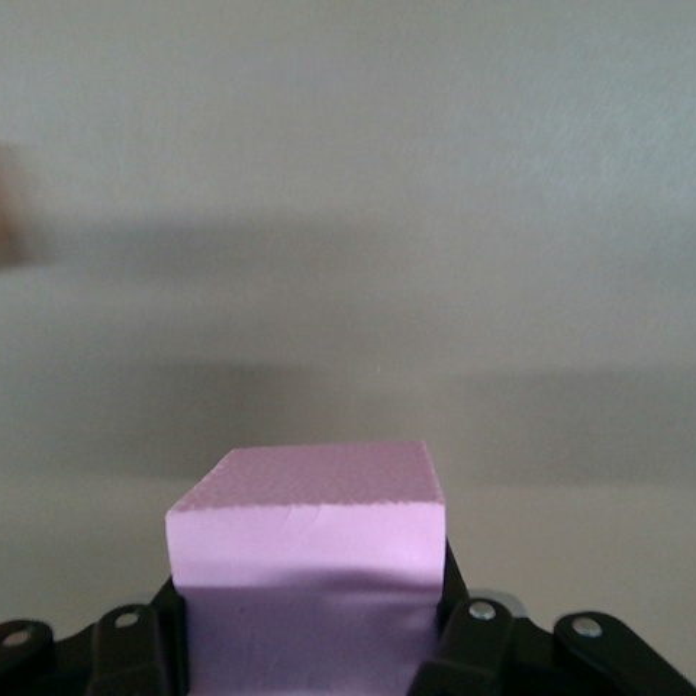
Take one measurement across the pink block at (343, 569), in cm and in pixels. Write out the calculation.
Actual span ≈ 5.7 cm
Opposite edges: (171, 569), (442, 569)
Apparent span = 442 − 171 = 271 px
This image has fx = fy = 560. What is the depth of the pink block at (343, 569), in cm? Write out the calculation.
Depth = focal length × actual span ÷ apparent span = 560 × 5.7 ÷ 271 = 11.8 cm
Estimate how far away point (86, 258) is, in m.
0.29
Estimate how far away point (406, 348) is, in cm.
29.3
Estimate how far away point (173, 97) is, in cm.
26.7
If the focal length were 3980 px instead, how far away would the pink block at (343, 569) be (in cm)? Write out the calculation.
Depth = focal length × actual span ÷ apparent span = 3980 × 5.7 ÷ 271 = 83.7 cm
